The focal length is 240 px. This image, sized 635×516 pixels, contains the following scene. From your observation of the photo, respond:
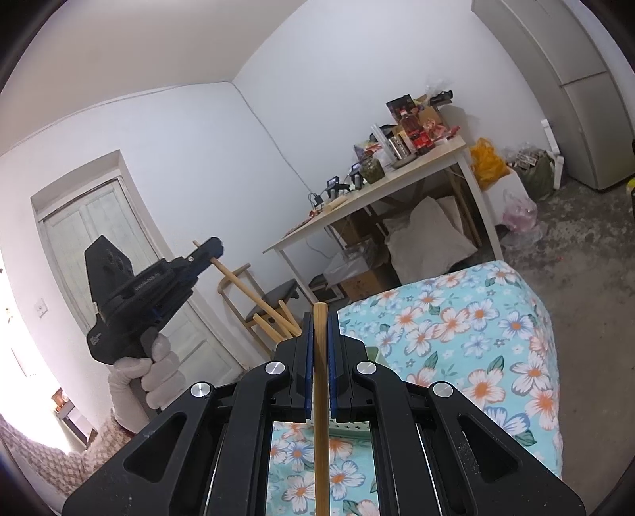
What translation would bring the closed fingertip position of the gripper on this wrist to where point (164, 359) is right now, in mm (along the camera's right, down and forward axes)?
(-156, 59, 57)

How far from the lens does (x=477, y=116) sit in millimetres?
1429

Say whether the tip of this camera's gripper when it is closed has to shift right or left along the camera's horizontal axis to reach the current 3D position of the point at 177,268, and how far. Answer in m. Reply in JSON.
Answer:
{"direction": "left", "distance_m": 0.139}

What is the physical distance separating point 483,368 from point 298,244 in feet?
7.032

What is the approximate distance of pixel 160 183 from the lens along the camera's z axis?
1.488m

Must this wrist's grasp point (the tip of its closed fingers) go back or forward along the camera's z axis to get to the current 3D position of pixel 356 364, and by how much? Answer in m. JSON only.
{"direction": "back", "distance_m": 0.052}

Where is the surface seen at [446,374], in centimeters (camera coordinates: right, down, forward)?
(18.0, 16.8, 30.0)

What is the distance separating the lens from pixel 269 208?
2199 mm

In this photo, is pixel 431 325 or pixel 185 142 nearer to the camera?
pixel 431 325

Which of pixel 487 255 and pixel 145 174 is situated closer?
pixel 487 255

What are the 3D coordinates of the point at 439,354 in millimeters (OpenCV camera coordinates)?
(183, 149, 339)

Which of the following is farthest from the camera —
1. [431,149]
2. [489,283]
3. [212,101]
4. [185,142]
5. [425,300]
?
[212,101]

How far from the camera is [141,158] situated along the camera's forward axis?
1389 millimetres

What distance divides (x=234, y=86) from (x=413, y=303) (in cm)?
316.6

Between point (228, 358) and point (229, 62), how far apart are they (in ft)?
9.990

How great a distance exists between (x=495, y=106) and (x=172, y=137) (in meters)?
2.716

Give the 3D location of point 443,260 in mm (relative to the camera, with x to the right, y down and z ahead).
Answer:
(746, -1, 1402)

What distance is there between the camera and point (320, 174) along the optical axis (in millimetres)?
2455

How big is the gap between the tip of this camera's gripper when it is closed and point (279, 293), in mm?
1549

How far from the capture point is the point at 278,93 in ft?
7.083

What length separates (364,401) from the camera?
0.214 feet

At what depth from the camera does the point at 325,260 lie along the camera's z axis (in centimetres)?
244.1

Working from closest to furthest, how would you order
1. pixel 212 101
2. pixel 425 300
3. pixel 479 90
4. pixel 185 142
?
pixel 425 300 → pixel 479 90 → pixel 185 142 → pixel 212 101

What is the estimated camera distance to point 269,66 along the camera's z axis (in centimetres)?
201.3

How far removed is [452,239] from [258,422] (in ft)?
5.062

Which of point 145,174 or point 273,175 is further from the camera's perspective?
point 273,175

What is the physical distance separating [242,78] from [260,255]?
2221 mm
